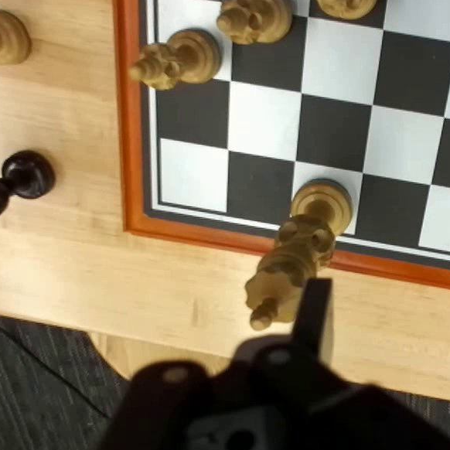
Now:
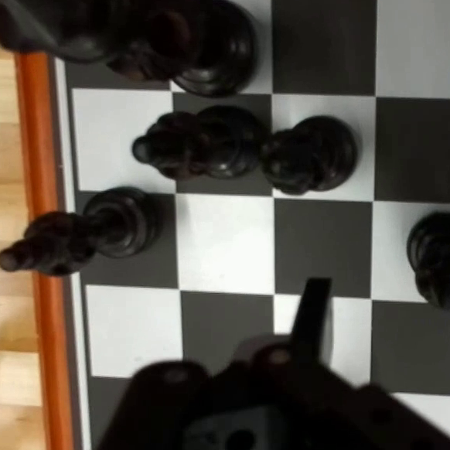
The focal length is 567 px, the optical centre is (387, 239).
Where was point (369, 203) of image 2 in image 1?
out of view
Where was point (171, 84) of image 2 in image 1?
out of view
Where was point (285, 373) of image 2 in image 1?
on the gripper
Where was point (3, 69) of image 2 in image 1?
out of view
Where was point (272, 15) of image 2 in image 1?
out of view
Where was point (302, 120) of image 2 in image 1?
out of view
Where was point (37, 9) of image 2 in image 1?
out of view
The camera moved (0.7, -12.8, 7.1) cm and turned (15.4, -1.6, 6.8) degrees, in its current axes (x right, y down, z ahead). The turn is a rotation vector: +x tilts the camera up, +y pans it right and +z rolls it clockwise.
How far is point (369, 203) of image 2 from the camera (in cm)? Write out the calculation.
Match in image 1: out of view, so can't triangulate
Estimated depth ≈ 22.2 cm
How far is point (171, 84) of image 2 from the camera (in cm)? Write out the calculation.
Match in image 1: out of view, so can't triangulate
Estimated depth ≈ 21.9 cm
